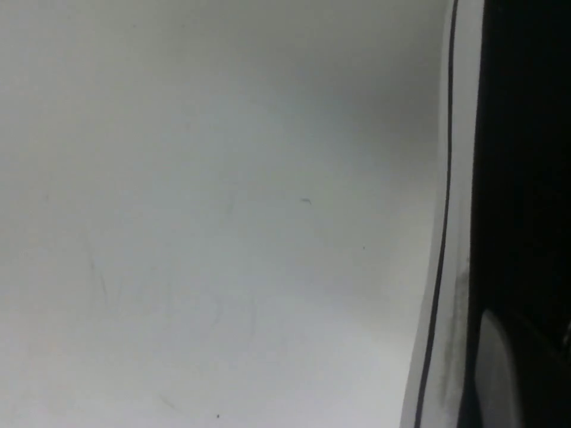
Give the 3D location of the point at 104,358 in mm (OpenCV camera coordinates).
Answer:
(-70, 56, 212)

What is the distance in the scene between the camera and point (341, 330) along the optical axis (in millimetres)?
218

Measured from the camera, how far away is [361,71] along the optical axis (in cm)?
22.1

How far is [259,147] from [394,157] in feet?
0.18

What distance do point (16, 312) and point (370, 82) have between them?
16.6cm

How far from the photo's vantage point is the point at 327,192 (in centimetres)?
21.9

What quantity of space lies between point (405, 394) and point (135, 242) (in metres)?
0.12

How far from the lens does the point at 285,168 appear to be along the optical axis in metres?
0.22

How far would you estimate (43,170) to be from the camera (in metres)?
0.21

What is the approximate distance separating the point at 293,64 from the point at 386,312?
10.8cm

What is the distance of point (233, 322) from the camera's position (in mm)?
216

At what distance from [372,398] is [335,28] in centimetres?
15.2

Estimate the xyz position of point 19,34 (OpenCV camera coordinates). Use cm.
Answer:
(-10.3, -6.9, 21.5)

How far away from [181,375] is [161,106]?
107mm

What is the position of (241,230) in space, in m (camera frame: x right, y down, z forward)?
(-0.018, 0.007, 0.217)

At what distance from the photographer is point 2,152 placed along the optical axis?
0.700 feet

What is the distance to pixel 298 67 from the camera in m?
0.22

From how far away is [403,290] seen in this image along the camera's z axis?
22.0 centimetres
